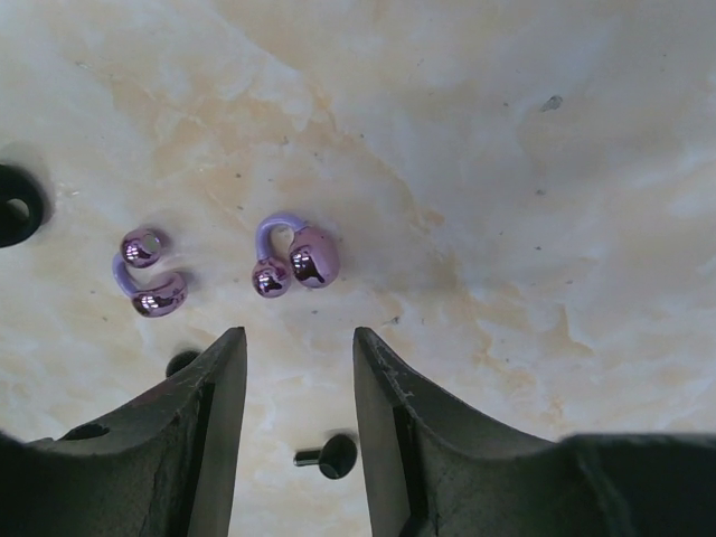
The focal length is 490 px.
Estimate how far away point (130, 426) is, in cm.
7.5
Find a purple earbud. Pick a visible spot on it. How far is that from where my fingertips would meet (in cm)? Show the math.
Where the fingertips would meet: pixel (299, 338), depth ≈ 14.9 cm
Purple earbud: pixel (159, 299), depth ≈ 15.6 cm
Ahead = object depth - fingertip depth = 15.6 - 14.9 = 0.7 cm
Right of the fingertips ≈ -4.6 cm
Down from the fingertips ≈ -1.2 cm
Total distance = sqrt(ahead^2 + right^2 + down^2) = sqrt(0.7^2 + (-4.6)^2 + (-1.2)^2) = 4.8 cm
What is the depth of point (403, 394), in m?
0.092
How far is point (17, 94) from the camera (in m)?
0.136
